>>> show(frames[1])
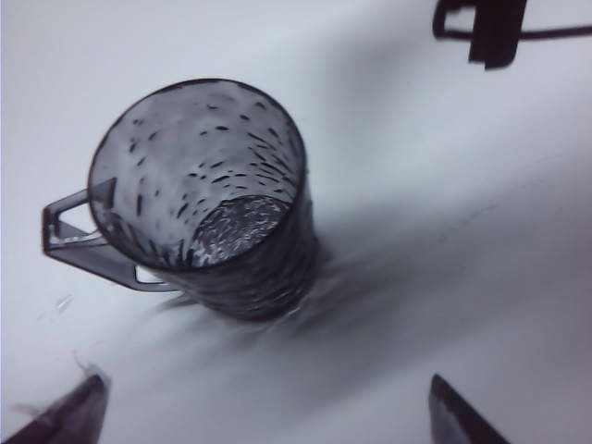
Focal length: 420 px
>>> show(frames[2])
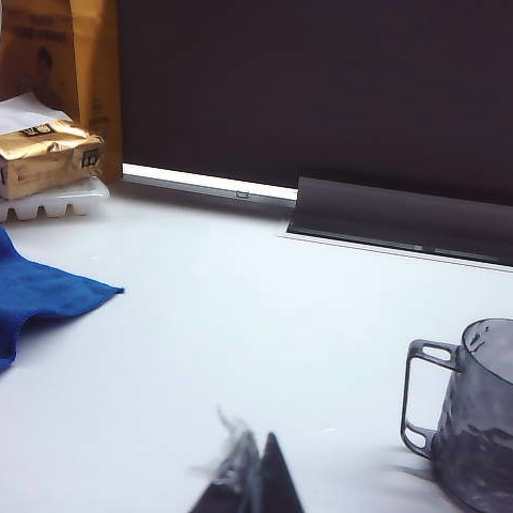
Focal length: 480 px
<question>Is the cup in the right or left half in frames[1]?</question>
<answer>left</answer>
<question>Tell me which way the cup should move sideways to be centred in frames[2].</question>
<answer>left</answer>
